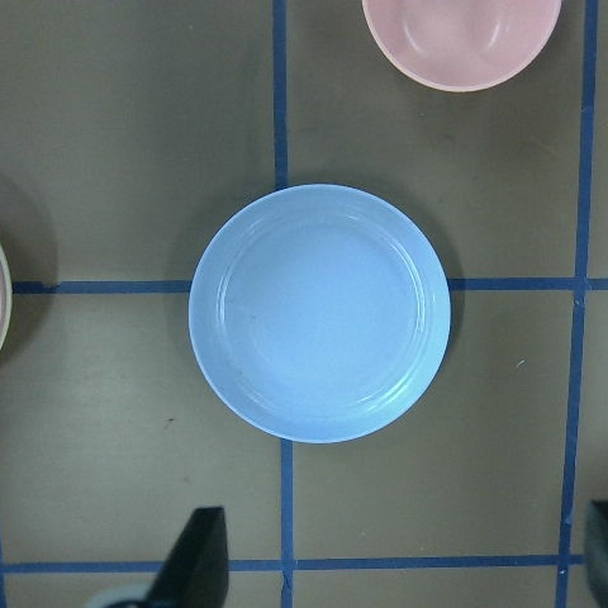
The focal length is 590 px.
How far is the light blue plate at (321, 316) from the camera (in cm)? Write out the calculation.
Physical size ≈ 20.0 cm
Opposite edges: (189, 313), (449, 313)
Size in pixels = 449 − 189 = 260 px
Distance = focal length × physical size / size in pixels = 590 × 20.0 / 260 = 45.4 cm
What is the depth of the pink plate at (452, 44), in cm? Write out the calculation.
Physical size ≈ 11.1 cm
Opposite edges: (379, 46), (542, 46)
Size in pixels = 542 − 379 = 163 px
Distance = focal length × physical size / size in pixels = 590 × 11.1 / 163 = 40.2 cm
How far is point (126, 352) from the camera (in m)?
0.475
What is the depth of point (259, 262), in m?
0.459
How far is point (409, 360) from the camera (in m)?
0.472
